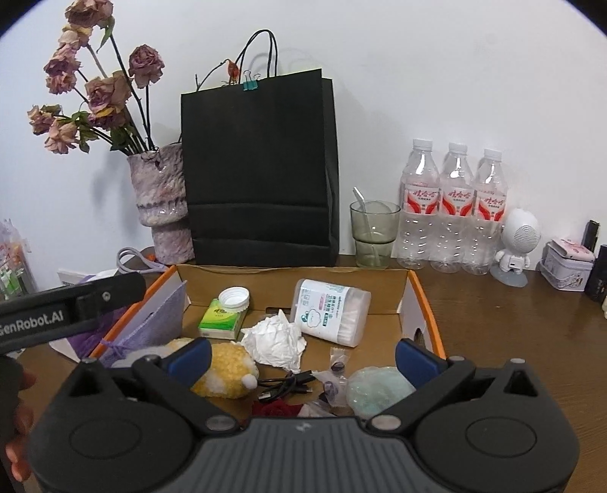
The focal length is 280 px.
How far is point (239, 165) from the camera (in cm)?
40.7
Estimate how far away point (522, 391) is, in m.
0.063
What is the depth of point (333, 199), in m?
0.424
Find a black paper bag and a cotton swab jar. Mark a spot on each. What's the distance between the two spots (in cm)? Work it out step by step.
Black paper bag: at (262, 170), depth ~ 40.1 cm
Cotton swab jar: at (329, 312), depth ~ 30.9 cm
Gap in the image plane ~ 21.8 cm
Depth gap = 40.1 - 30.9 = 9.2 cm
Straight-line distance = sqrt(gap in the image plane**2 + depth gap**2) = sqrt(21.8**2 + 9.2**2) = 23.7 cm
